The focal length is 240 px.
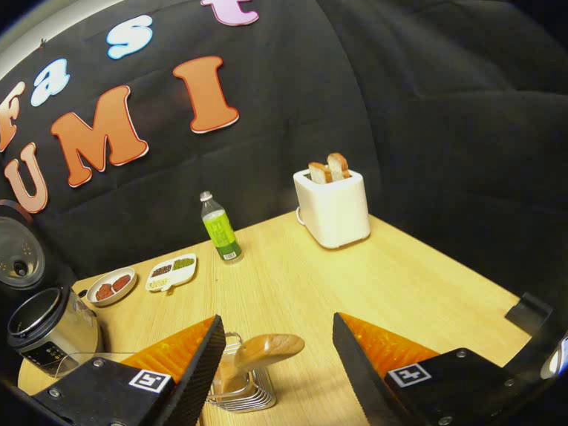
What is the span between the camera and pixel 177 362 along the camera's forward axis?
8.0 cm

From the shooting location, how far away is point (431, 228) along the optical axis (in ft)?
2.239

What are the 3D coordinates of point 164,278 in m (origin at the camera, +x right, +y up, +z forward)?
(-0.309, -0.194, 0.539)

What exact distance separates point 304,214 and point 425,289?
1.142 ft

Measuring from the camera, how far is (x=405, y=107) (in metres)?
0.600

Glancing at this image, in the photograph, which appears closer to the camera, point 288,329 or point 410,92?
point 288,329

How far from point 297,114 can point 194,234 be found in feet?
1.830

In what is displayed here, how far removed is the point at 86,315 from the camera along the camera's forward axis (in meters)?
0.296

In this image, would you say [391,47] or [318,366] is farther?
[391,47]

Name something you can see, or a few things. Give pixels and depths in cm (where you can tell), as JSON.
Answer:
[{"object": "wooden spoon", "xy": [259, 352]}, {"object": "rice cooker", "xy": [53, 326]}, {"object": "chopstick holder", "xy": [242, 385], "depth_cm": 15.3}]

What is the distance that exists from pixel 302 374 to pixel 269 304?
6.54 inches

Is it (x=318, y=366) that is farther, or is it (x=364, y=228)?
(x=364, y=228)

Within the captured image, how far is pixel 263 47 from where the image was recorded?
59.3 centimetres

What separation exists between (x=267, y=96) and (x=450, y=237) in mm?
765

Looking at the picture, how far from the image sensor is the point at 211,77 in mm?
596

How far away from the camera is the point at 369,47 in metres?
0.576

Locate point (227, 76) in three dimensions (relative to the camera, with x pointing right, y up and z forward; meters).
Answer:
(-0.169, 0.478, 0.606)

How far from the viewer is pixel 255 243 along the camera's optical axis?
0.623 metres
